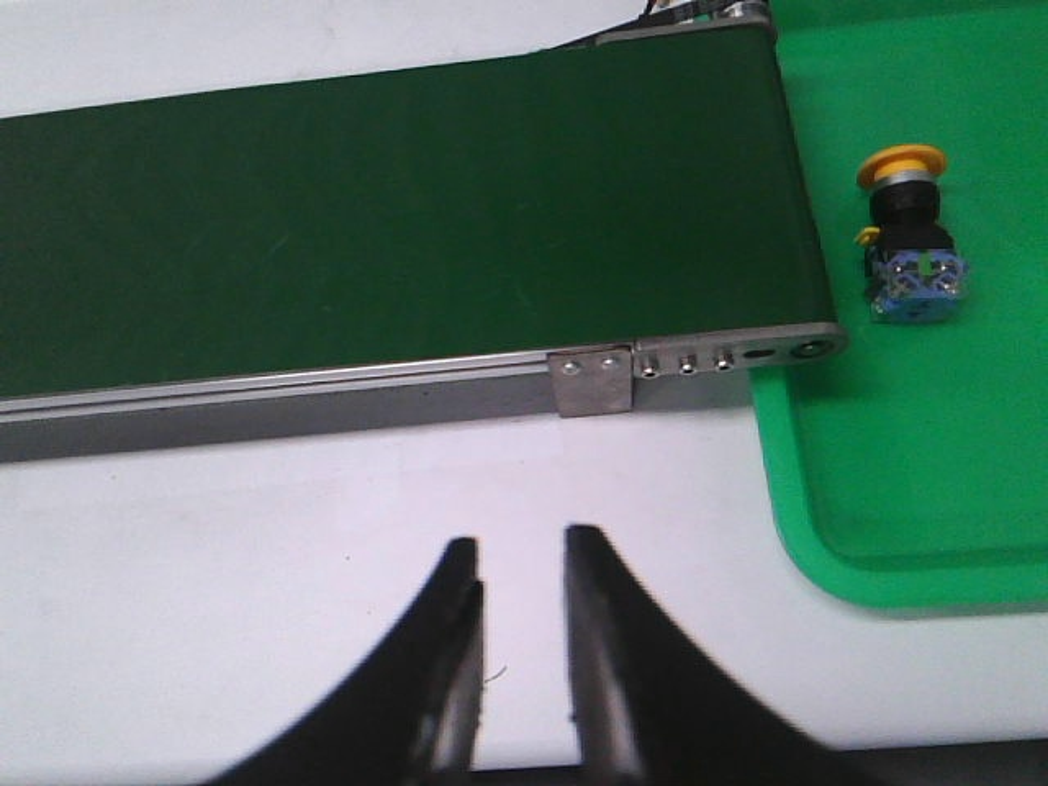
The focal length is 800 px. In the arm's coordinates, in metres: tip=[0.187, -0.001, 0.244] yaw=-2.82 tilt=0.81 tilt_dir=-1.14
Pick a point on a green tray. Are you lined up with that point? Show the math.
Green tray: at (907, 442)
Spot straight below the gripper: (601, 699)
Offset right in the picture ≈ 0.135 m
Offset up in the picture ≈ 0.099 m
Picture right, in the arm's axes = (cos(yaw), sin(yaw)) = (cos(-2.82), sin(-2.82)) = (-0.949, -0.316)
Picture up, in the arm's axes = (-sin(yaw), cos(yaw)) = (0.316, -0.949)
Move = offset right × picture right + offset up × picture up = 0.135 × (-0.949, -0.316) + 0.099 × (0.316, -0.949) = (-0.097, -0.137) m
New position = tip + move = (0.187, -0.001) + (-0.097, -0.137) = (0.090, -0.138) m
Length of the move = √((-0.097)² + (-0.137)²) = 0.168 m
Lined up (within 0.02 m)? 0.168 ≥ 0.02, so no
